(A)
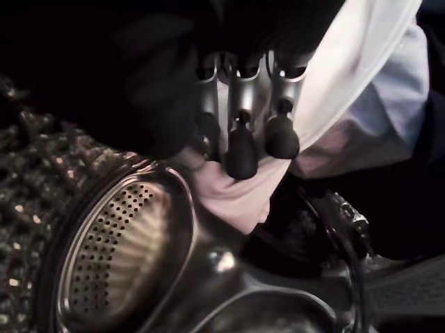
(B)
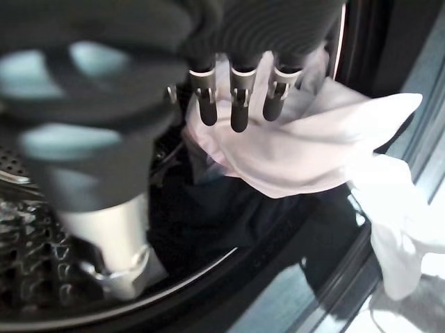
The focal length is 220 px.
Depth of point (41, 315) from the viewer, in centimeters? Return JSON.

{"result_cm": 12.6}

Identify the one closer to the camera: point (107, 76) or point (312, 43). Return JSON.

{"result": "point (107, 76)"}

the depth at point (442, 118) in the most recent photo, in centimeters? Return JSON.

{"result_cm": 20.0}

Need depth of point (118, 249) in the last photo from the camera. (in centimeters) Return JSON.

{"result_cm": 7.9}

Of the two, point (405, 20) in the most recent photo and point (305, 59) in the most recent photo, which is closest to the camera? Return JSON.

{"result": "point (305, 59) in the most recent photo"}

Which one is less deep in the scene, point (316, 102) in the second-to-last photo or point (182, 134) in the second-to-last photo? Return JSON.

{"result": "point (182, 134) in the second-to-last photo"}

